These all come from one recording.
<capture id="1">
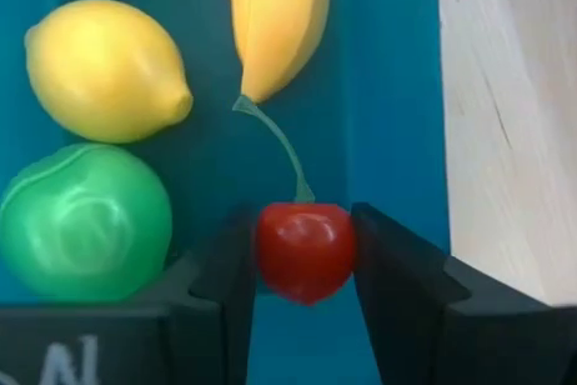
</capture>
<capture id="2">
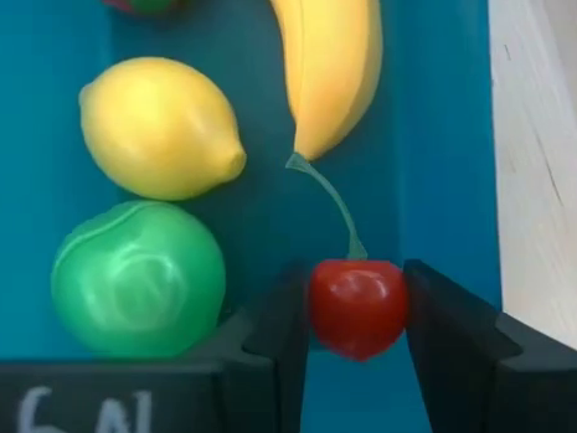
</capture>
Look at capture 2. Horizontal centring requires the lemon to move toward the right.
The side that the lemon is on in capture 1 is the left.
